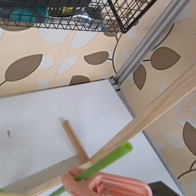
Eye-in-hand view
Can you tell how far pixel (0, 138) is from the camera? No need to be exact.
0.43 m
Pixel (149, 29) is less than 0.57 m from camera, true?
Nope
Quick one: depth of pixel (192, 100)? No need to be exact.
0.68 m
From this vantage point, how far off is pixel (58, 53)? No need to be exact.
0.54 m
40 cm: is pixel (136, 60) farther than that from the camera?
Yep
